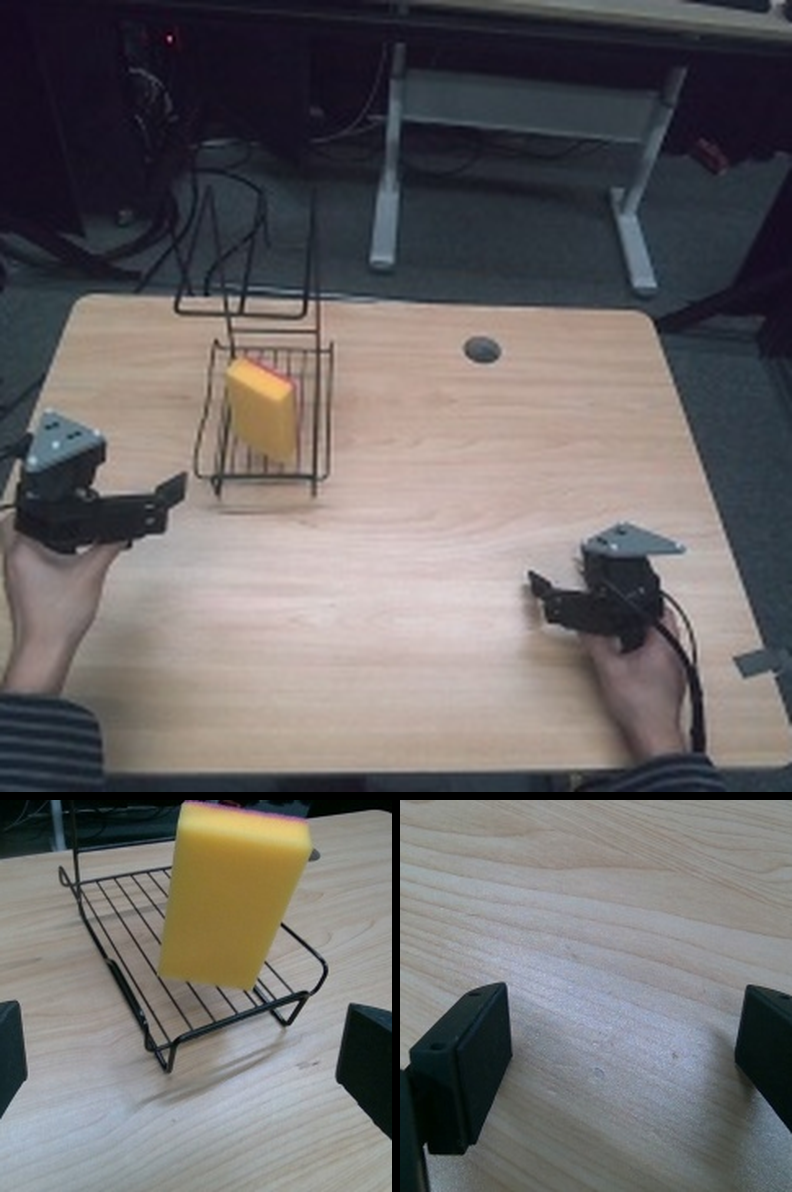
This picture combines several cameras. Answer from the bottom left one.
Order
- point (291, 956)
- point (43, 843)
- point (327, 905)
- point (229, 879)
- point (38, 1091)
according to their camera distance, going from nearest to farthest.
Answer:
1. point (229, 879)
2. point (38, 1091)
3. point (291, 956)
4. point (327, 905)
5. point (43, 843)

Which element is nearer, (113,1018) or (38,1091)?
(38,1091)

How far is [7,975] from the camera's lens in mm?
275

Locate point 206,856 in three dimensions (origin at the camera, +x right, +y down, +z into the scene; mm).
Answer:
(5, -73, 188)

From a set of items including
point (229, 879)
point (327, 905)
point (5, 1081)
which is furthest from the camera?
point (327, 905)

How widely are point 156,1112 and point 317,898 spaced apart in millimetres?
322

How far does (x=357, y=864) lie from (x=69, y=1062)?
46.1cm

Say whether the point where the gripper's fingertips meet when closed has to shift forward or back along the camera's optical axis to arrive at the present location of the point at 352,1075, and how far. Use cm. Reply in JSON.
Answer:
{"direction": "back", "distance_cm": 1.9}

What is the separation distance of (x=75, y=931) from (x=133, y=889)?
0.093 metres

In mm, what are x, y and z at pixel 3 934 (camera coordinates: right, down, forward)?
(-176, -56, 304)

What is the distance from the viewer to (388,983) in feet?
1.153

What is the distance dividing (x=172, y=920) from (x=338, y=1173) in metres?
0.184

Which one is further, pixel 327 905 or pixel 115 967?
pixel 327 905

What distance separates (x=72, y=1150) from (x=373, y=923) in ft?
1.249

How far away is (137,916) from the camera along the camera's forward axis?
35.5 centimetres

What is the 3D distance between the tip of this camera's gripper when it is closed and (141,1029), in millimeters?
157

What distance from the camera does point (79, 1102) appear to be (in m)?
0.219

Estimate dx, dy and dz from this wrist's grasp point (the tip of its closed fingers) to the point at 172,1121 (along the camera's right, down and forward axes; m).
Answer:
(-0.009, 0.072, 0.111)

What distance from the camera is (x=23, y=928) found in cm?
31.5

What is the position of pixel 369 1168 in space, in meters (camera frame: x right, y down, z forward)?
(0.105, 0.106, 0.232)

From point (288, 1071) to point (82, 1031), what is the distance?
15.3cm

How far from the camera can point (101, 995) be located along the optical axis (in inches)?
11.01

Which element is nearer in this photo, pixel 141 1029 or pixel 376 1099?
pixel 376 1099

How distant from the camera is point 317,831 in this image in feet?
1.839

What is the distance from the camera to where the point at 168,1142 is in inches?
8.50

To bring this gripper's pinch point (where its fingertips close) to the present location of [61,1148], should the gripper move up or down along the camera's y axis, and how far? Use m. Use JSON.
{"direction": "down", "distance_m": 0.083}

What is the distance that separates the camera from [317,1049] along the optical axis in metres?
0.285
